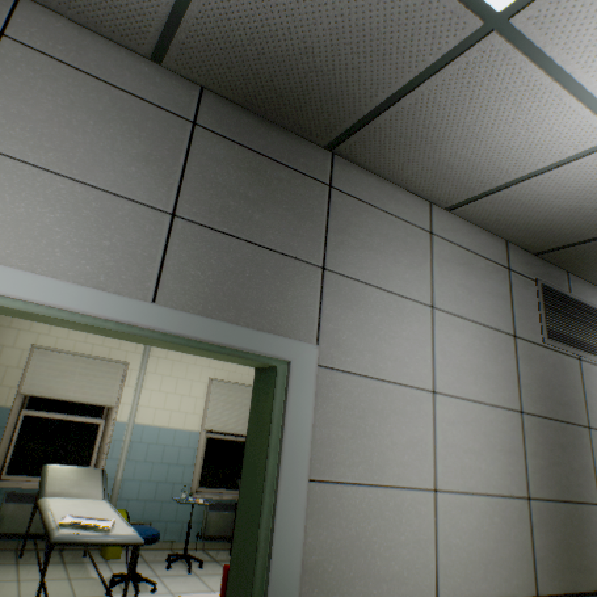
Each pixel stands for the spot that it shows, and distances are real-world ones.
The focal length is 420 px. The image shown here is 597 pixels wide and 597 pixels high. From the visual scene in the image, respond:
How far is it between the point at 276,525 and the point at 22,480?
5.23 metres

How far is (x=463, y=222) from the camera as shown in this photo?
297 cm

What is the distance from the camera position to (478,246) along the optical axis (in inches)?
119

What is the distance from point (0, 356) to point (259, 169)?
5164mm

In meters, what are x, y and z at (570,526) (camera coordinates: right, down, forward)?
(1.66, 1.40, 2.94)

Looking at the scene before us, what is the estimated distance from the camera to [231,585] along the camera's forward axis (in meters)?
1.77

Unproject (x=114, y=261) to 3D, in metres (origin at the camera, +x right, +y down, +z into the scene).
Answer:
(-0.72, -0.15, 1.55)

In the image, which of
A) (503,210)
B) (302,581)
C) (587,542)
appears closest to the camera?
(302,581)

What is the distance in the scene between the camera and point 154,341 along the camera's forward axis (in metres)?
1.65

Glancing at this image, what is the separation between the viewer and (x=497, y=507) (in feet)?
8.46

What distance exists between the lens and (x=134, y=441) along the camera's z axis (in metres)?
6.11

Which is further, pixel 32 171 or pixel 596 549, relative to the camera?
pixel 596 549

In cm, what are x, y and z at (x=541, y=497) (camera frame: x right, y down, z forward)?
(145, 119, 283)

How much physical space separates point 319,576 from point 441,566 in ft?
2.44

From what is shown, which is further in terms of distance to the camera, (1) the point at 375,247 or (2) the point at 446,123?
(1) the point at 375,247

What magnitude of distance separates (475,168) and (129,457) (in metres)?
5.83

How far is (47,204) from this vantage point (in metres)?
1.44

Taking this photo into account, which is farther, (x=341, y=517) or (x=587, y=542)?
(x=587, y=542)

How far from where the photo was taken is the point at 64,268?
1.45 metres

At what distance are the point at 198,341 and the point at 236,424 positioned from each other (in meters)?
5.72

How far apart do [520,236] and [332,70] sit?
2.02 m

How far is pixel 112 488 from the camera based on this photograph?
19.1 ft

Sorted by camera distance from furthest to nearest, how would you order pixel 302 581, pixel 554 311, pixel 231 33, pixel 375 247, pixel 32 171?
pixel 554 311 → pixel 375 247 → pixel 302 581 → pixel 231 33 → pixel 32 171
